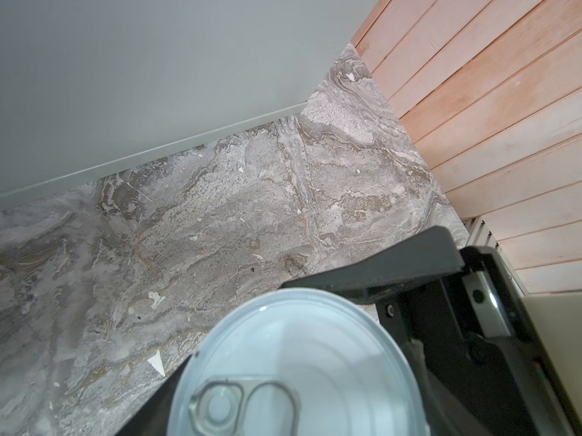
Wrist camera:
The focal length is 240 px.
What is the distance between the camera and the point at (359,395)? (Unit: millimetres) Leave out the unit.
73
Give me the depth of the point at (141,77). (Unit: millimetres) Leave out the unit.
160
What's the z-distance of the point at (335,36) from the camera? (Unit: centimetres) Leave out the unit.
25.0
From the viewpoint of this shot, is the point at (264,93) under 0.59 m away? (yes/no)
yes
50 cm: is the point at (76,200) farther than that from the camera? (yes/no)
no
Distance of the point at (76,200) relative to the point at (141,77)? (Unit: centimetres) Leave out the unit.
12.1
